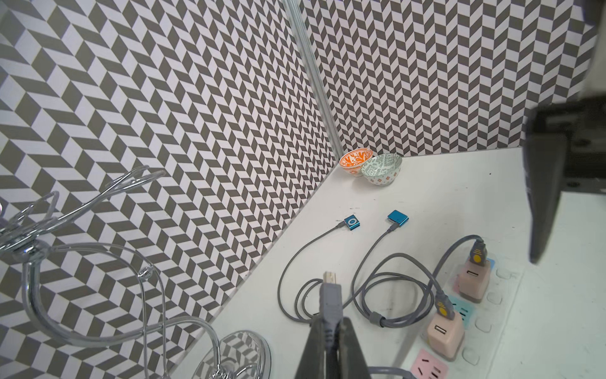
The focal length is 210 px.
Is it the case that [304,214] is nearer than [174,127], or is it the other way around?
[174,127]

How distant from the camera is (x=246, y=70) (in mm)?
544

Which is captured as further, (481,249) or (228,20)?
(228,20)

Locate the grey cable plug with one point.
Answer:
(330, 296)

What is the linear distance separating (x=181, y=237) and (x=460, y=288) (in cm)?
51.1

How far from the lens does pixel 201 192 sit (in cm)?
46.8

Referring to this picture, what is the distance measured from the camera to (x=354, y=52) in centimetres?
66.9

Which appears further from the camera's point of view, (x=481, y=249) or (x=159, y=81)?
(x=159, y=81)

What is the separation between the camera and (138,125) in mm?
378

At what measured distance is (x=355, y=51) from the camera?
66.5 cm

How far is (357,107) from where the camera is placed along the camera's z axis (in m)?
0.764

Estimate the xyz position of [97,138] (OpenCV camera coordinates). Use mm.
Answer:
(-359, -98, 339)

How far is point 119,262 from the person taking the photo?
1.188ft

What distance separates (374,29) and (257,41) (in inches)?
13.08

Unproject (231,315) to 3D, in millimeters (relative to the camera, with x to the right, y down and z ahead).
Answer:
(-198, 228, 460)

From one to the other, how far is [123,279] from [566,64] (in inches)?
39.45

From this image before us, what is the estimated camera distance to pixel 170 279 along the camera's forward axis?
1.392 ft

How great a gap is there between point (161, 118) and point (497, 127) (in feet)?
2.749
